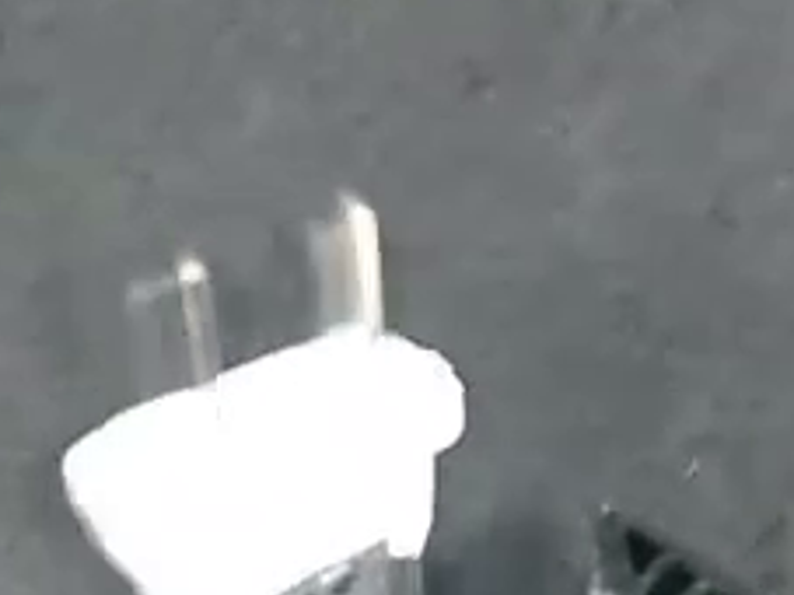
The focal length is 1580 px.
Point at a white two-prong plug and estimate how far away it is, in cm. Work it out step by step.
Position in the image: (278, 446)
Endpoints: (70, 499), (433, 352)
Size in pixels = sqrt((433 - 70)^2 + (499 - 352)^2) = 392 px
Real size ≈ 3.0 cm
Depth = focal length * real size / size in pixels = 1580 * 3.0 / 392 = 12.1 cm
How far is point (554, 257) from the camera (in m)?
0.119
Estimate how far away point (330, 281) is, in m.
0.117
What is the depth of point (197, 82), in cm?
11.0
